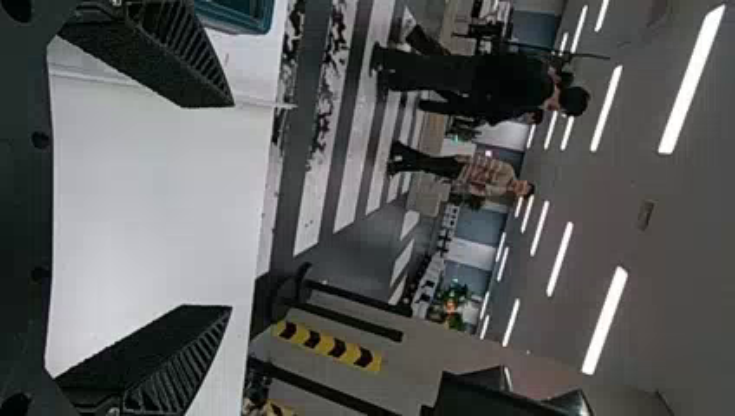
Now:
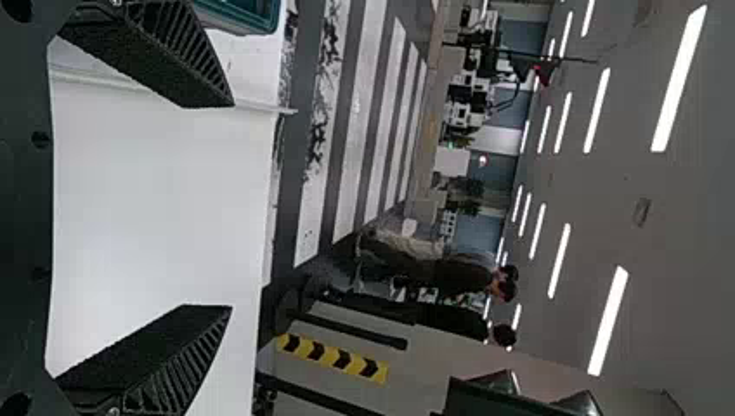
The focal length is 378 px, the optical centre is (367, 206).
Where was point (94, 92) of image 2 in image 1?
[84, 87]
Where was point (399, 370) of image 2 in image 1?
[393, 361]
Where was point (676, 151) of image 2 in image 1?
[684, 155]
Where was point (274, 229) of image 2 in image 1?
[274, 218]
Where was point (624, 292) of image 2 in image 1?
[623, 291]
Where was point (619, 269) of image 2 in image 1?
[619, 269]
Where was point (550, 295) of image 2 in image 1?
[549, 293]
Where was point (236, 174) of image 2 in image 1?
[231, 168]
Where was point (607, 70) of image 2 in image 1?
[619, 67]
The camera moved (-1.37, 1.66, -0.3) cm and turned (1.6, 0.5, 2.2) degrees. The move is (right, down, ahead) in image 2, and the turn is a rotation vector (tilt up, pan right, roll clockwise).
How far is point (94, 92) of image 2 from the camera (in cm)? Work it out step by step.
In image 1: (84, 87)
Lens distortion: small
Without the rotation = (84, 87) rotated by (-1.6, -0.5, -2.2) degrees = (77, 109)
Shift in x = 77 - 94 = -17 px
Pixels from centre = 77 - 367 = -290 px
Depth = (focal length × move right - pixels from centre × move ahead) / shift = (378 × (-1.37) - (-290) × (-0.3)) / (-17) = (-517.86 - 87) / (-17) = -604.86 / (-17) = 35.6 cm
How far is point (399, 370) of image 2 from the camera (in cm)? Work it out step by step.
In image 1: (393, 361)
Lens distortion: small
Without the rotation = (393, 361) rotated by (-1.6, -0.5, -2.2) degrees = (396, 372)
Shift in x = 396 - 399 = -3 px, too small to triangulate
Depth ≈ 251.5 cm
